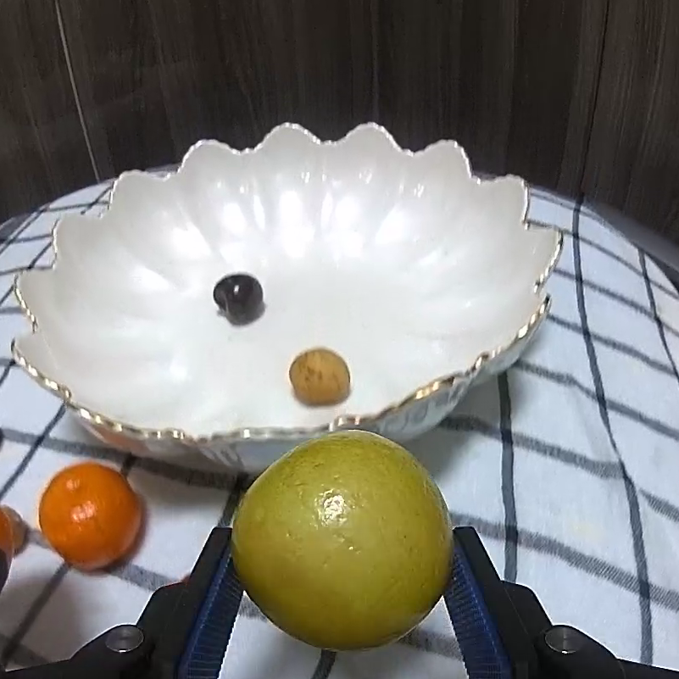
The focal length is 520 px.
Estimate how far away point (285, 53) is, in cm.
59.9
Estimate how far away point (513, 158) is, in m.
0.569
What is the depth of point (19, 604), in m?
0.182
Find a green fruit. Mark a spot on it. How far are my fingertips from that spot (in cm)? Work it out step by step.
Where the fingertips would meet: at (346, 541), depth ≈ 12.9 cm
Green fruit: at (342, 535), depth ≈ 9.2 cm
Ahead = object depth − fingertip depth = 9.2 − 12.9 = -3.7 cm
Right of the fingertips ≈ -0.1 cm
Down from the fingertips ≈ -1.2 cm
Distance = √(ahead² + right² + down²) = √((-3.7)² + (-0.1)² + (-1.2)²) = 3.9 cm
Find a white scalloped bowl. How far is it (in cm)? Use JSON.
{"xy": [384, 256], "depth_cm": 32.8}
